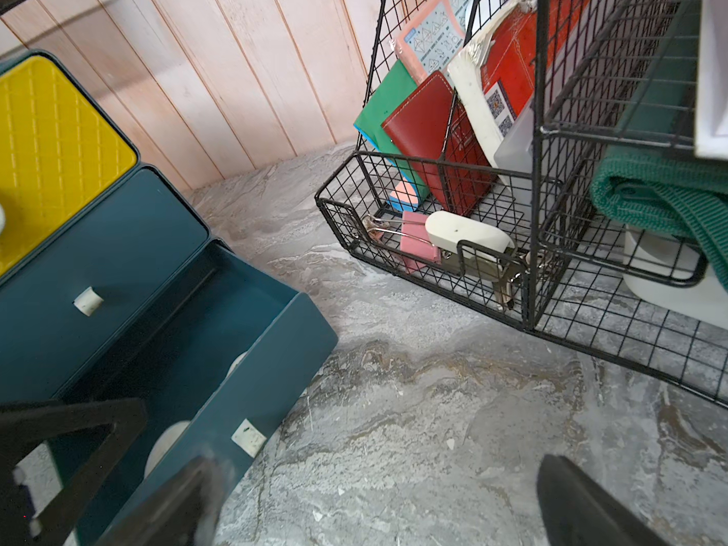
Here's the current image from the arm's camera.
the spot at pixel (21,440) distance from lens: 14.6 centimeters
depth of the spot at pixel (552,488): 8.6 centimeters
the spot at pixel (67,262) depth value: 24.1 centimeters
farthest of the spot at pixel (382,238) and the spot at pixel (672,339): The spot at pixel (382,238)
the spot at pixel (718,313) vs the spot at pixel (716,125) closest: The spot at pixel (716,125)
